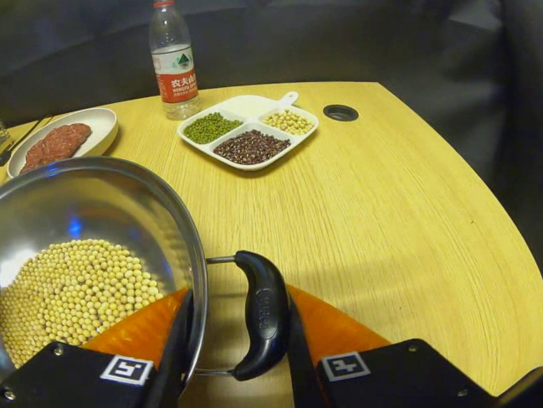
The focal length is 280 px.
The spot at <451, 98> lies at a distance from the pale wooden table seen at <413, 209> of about 443 millimeters.
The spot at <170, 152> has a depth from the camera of 321 millimeters.
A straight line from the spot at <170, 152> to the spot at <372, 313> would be 303 millimeters long.
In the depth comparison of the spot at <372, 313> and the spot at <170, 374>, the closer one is the spot at <170, 374>.
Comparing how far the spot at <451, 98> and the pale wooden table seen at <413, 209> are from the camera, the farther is the spot at <451, 98>.
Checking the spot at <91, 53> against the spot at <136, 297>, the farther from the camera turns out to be the spot at <91, 53>.
